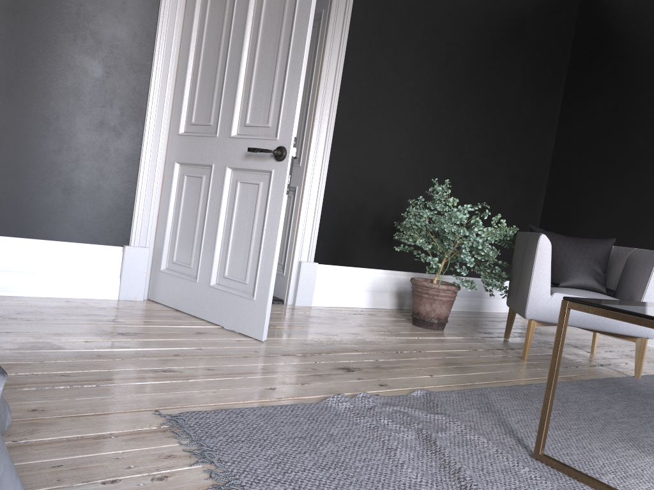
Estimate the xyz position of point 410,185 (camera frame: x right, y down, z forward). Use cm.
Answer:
(71, -60, 481)

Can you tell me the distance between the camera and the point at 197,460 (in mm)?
1542

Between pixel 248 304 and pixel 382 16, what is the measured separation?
2649 millimetres

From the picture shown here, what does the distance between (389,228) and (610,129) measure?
97.9 inches

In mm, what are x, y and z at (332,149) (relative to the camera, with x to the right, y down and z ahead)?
(41, -811, 4299)

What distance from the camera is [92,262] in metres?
3.40

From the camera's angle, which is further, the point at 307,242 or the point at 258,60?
the point at 307,242

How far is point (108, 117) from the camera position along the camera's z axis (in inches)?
132

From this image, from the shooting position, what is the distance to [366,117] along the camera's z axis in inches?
175

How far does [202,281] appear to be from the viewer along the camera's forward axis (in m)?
3.30

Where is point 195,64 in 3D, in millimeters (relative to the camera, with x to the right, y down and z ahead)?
(-800, -1172, 3450)

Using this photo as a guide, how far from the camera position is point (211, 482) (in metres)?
1.44

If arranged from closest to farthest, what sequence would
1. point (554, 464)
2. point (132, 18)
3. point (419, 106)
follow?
point (554, 464) < point (132, 18) < point (419, 106)

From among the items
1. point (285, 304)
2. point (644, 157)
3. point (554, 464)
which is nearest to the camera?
point (554, 464)

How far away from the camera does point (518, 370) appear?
324cm

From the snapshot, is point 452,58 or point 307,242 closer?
point 307,242

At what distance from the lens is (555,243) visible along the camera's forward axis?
385cm

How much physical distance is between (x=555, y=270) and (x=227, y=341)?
2.24 m

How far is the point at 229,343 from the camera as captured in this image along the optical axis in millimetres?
2847

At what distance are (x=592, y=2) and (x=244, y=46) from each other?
424cm

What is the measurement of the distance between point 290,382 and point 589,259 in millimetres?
2403

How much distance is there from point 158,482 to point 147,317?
72.9 inches

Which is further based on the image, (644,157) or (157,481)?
(644,157)
